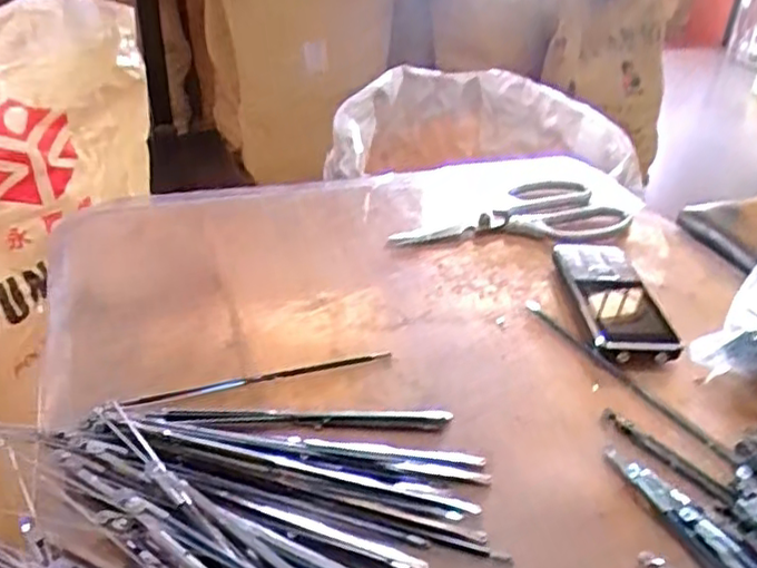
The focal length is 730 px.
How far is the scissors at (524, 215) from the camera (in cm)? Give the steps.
Edges: (390, 235), (623, 230)
Actual span across the view: about 19.1 cm
Span in the image = sqrt((623 - 390)^2 + (235 - 230)^2) = 233 px
Depth = focal length * actual span / span in the image = 730 * 19.1 / 233 = 59.8 cm
